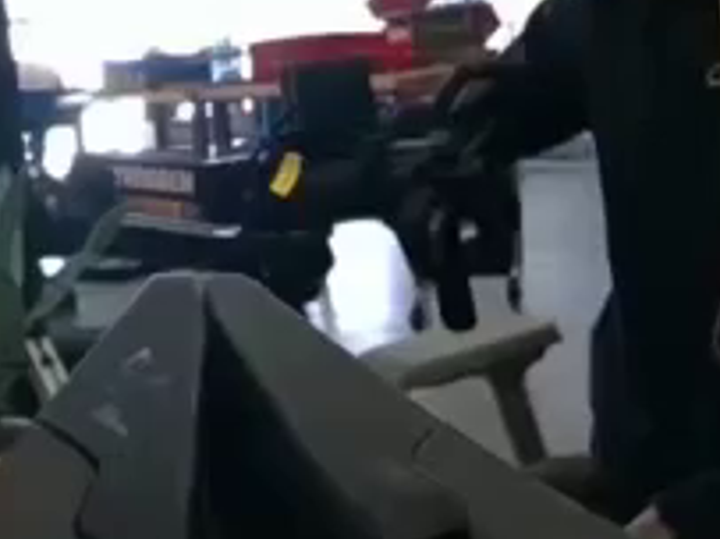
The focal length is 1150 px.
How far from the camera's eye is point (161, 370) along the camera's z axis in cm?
8.5

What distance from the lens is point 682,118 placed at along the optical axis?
81.4cm

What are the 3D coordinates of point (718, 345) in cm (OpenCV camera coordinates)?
(21.7, 4.5, 80.5)

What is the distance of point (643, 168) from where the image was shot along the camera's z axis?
2.753ft

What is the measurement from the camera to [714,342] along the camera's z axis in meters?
0.81

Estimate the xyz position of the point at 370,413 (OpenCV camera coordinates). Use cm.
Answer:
(0.0, 0.9, 8.0)

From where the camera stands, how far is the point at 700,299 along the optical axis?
32.00 inches

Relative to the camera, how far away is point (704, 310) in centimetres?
81.1

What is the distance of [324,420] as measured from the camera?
7.8 cm

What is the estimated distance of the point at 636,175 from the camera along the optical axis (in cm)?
84.6

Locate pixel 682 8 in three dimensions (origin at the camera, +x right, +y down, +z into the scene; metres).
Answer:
(0.207, -0.175, 0.815)

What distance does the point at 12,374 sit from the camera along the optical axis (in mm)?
672
